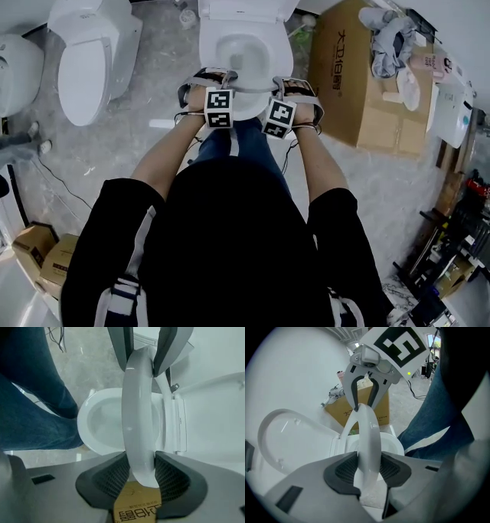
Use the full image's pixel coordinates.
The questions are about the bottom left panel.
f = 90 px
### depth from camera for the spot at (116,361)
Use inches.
34 in.

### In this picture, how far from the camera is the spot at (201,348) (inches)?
17 in.

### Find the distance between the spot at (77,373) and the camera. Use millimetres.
762 mm.

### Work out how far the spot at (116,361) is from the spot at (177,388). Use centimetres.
72 cm.

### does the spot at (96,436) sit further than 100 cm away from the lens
No.

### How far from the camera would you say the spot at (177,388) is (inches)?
23 in.

